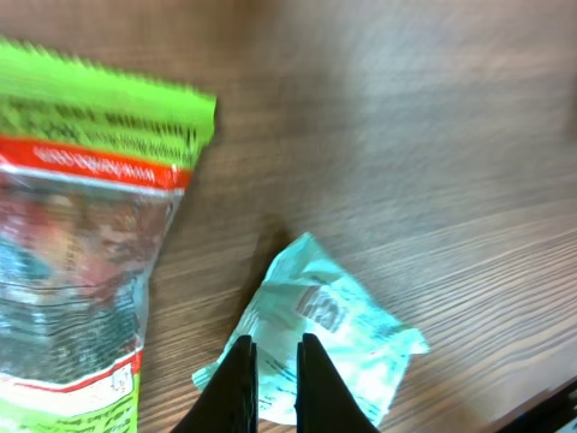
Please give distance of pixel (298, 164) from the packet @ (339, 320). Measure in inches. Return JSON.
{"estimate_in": 2.9}
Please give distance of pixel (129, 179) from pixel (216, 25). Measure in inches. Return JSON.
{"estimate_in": 2.4}
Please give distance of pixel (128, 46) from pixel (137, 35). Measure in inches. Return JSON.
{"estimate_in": 0.2}
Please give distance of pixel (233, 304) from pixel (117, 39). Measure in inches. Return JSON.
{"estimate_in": 4.6}
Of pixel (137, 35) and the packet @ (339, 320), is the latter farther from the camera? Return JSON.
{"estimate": true}
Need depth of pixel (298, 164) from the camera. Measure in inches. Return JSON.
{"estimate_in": 6.5}
